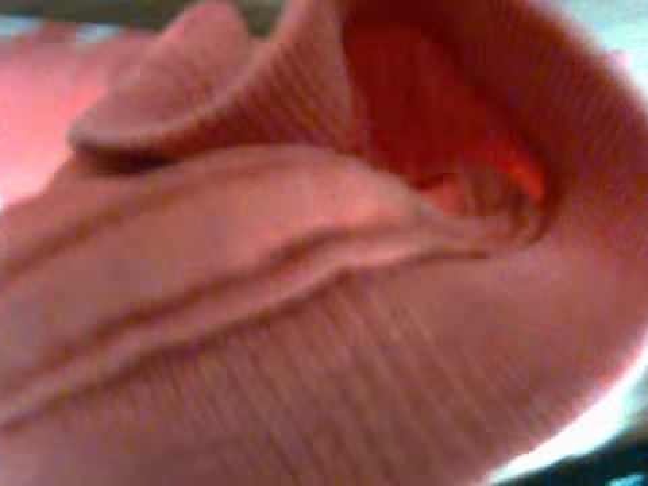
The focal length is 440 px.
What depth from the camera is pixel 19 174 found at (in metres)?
0.156

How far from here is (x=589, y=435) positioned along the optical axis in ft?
1.039

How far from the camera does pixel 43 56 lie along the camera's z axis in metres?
0.140

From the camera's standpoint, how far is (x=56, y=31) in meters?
0.138

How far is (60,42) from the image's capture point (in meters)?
0.140

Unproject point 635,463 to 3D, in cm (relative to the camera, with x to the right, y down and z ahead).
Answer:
(23.9, 16.9, 33.7)

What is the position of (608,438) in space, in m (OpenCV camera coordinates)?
(0.209, 0.144, 0.324)

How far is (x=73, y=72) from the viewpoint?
5.68 inches

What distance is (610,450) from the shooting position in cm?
33.3

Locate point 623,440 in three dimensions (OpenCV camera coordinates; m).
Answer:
(0.225, 0.149, 0.330)

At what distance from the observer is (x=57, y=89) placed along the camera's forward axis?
0.146 meters

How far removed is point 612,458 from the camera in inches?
13.27
